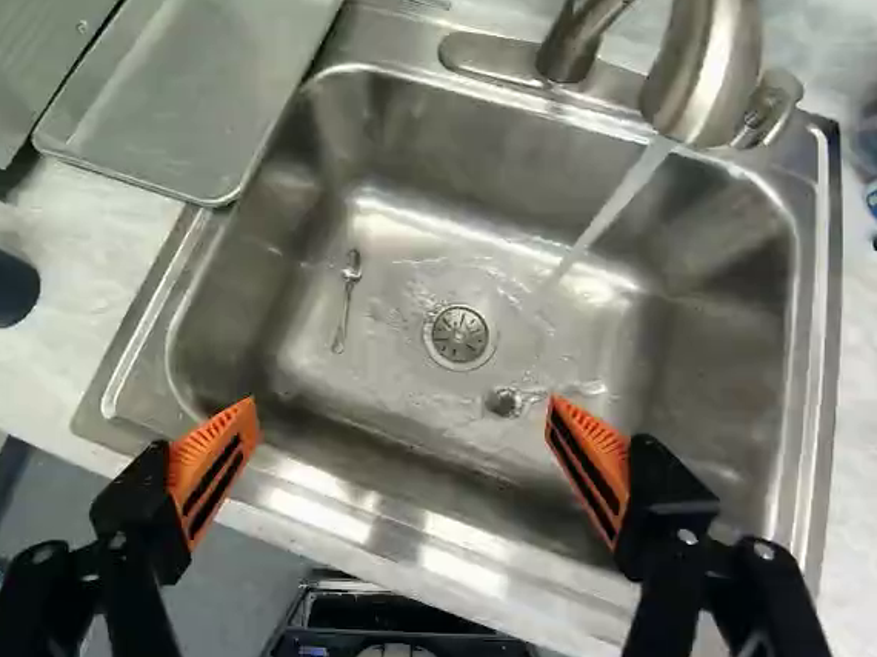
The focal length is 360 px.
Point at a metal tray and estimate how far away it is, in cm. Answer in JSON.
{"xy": [171, 106], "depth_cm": 39.1}
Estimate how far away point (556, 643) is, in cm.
27.6
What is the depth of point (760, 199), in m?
0.36
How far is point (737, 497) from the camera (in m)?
0.31
